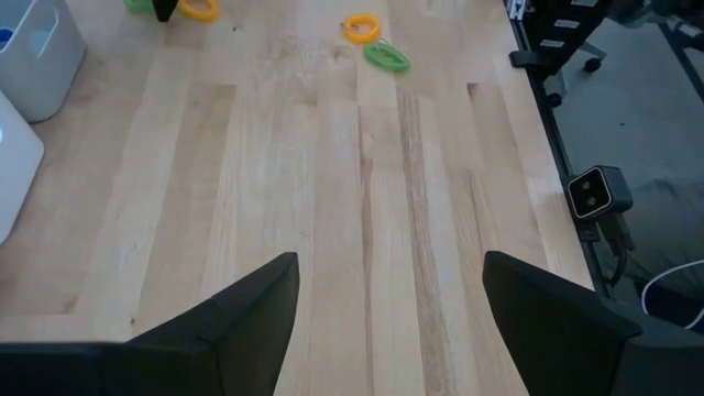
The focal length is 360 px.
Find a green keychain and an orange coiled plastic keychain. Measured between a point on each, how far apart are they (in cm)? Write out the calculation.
Green keychain: pixel (382, 55), depth ~ 44.5 cm
Orange coiled plastic keychain: pixel (358, 20), depth ~ 46.9 cm
Difference across the image ~ 6.4 cm
Depth difference = 46.9 - 44.5 = 2.4 cm
Distance = sqrt(difference across the image**2 + depth difference**2) = sqrt(6.4**2 + 2.4**2) = 6.8 cm
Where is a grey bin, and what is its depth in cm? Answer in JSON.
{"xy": [42, 51], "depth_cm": 32.1}
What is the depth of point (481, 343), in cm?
30.9
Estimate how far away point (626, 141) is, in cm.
162.2
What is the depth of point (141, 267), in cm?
29.8
